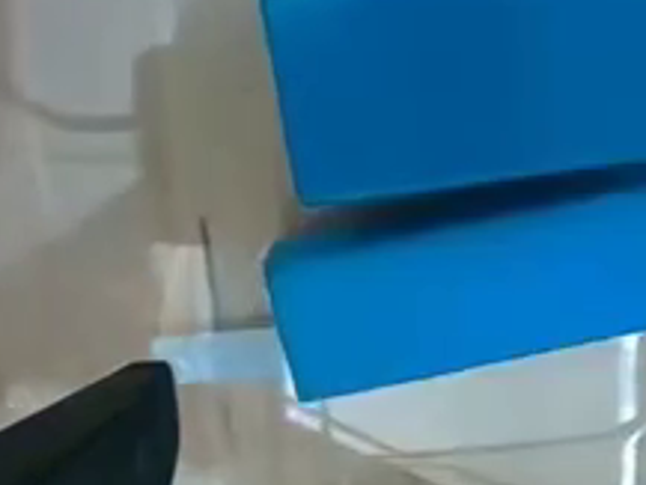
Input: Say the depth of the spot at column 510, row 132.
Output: 5.0 inches
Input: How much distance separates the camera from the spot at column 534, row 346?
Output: 5.8 inches
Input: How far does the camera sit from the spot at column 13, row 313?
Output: 7.0 inches
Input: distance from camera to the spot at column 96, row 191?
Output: 6.7 inches
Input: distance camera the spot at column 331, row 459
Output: 7.1 inches
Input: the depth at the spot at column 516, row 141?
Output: 5.0 inches
